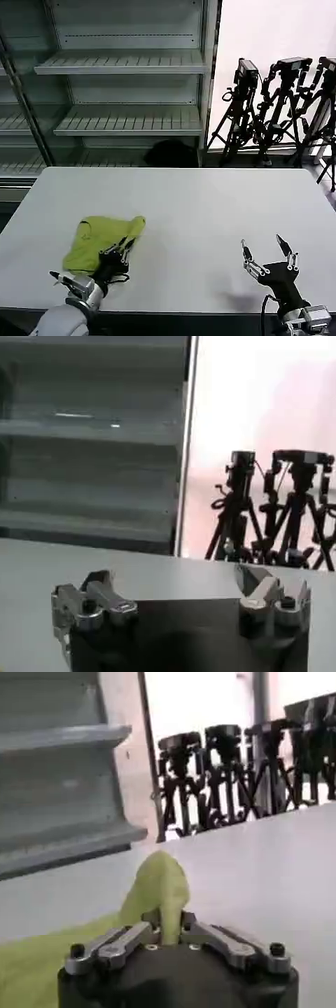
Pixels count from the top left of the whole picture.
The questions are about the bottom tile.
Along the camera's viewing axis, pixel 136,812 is 144.5 cm out.
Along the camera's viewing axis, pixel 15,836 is 122.6 cm out.
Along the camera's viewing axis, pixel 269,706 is 196.8 cm out.
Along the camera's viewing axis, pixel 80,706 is 130.9 cm out.
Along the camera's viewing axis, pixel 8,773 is 119.0 cm out.
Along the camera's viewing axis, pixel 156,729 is 165.5 cm out.
